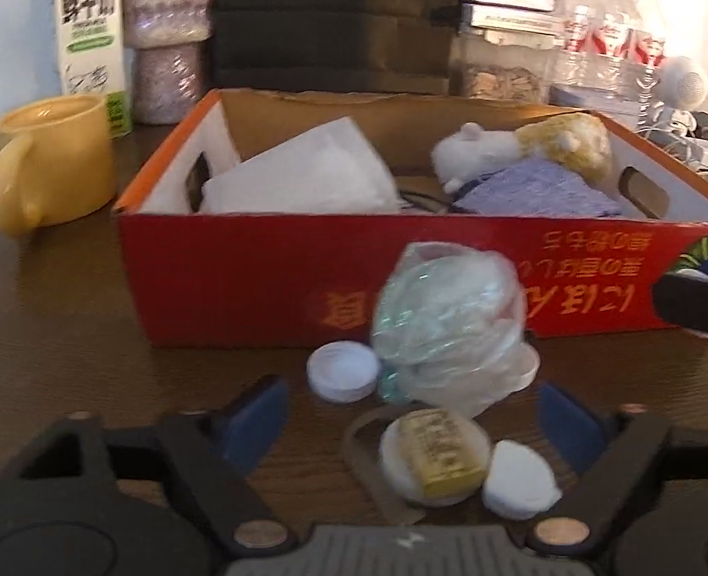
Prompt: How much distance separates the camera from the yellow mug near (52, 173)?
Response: 312 millimetres.

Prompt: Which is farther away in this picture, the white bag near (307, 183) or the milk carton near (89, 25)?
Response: The milk carton.

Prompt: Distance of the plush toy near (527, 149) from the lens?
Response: 350 millimetres.

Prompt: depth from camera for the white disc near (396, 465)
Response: 169 millimetres.

